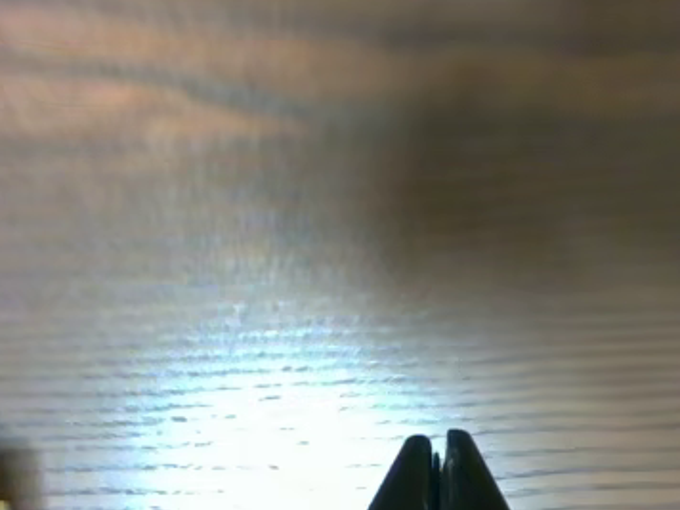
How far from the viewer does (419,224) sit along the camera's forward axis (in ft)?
0.497

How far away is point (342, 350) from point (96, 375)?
62mm

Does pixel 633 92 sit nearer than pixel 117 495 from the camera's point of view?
Yes

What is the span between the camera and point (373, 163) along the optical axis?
0.498 feet

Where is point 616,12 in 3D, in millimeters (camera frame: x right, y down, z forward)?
(67, -59, 142)

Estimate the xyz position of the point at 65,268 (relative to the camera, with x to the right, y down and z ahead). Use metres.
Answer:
(-0.066, 0.003, 0.162)

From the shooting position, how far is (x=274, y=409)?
159 mm

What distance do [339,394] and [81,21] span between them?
10.9 centimetres

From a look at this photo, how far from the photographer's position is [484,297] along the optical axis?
0.495 ft

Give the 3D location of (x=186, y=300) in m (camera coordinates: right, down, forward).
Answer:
(-0.037, 0.011, 0.159)

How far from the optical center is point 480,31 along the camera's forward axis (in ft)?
0.481

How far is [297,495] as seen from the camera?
159 millimetres

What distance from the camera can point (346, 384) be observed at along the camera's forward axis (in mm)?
156

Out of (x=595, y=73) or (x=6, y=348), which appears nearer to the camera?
(x=595, y=73)

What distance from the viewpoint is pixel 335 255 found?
0.154 meters

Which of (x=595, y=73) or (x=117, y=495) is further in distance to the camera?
(x=117, y=495)

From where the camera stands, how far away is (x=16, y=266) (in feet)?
0.537

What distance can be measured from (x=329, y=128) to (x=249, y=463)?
0.282ft

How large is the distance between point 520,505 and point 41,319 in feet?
0.422

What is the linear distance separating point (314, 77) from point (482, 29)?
4.2 centimetres
